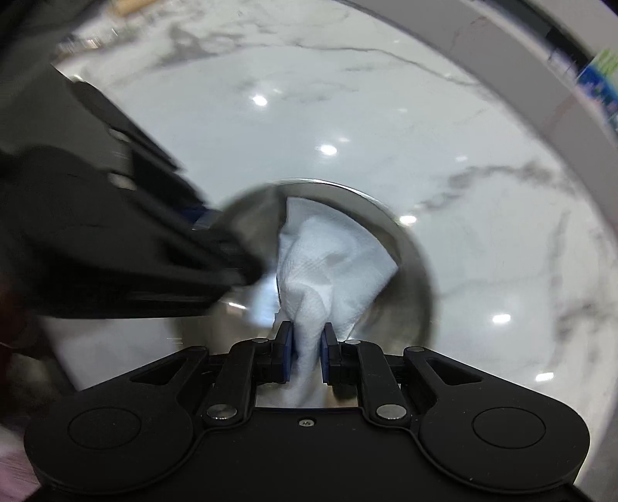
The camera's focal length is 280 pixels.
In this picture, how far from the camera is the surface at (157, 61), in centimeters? Roughly 27.1 cm
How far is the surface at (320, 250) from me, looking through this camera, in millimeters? Roughly 140 mm
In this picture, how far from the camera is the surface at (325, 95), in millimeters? Roughly 250 mm
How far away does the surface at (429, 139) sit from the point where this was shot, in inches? Roughly 9.4 in
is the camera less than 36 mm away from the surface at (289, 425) No
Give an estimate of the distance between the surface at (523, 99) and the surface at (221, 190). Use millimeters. Roughly 408 mm
